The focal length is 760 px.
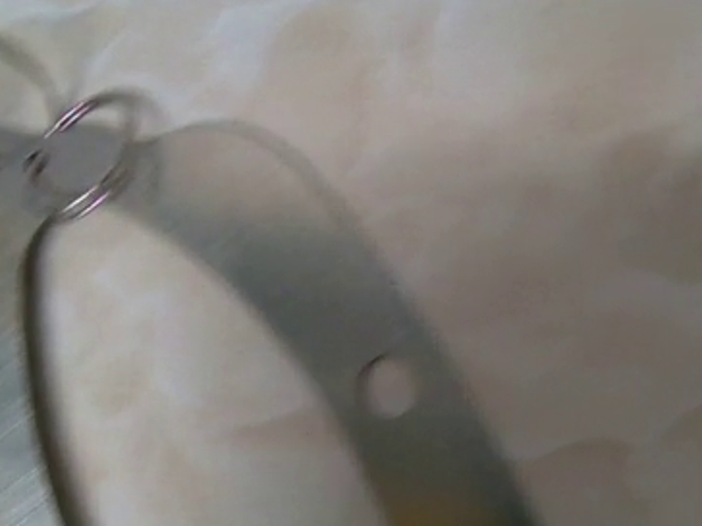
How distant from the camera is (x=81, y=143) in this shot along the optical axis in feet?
0.450

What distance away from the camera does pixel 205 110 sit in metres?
0.126

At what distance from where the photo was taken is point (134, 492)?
125 mm

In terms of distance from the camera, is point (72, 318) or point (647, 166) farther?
point (72, 318)

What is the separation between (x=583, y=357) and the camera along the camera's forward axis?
9.6cm

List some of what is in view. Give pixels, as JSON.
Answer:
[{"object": "keyring", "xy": [41, 162]}]

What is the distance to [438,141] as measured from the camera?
108 millimetres

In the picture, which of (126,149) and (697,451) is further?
(126,149)

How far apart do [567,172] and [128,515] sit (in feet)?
0.290

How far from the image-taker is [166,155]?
12.9 centimetres

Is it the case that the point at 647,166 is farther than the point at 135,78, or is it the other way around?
the point at 135,78

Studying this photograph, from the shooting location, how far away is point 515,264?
101 mm

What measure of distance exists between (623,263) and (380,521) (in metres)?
0.049

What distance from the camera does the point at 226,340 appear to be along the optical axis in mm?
120

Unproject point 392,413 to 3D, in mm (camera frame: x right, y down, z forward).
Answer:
(6, 21, 107)

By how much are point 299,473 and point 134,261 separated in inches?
1.81

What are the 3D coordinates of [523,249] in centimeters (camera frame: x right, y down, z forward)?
(2.3, -0.2, 10.1)

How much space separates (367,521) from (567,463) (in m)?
0.030
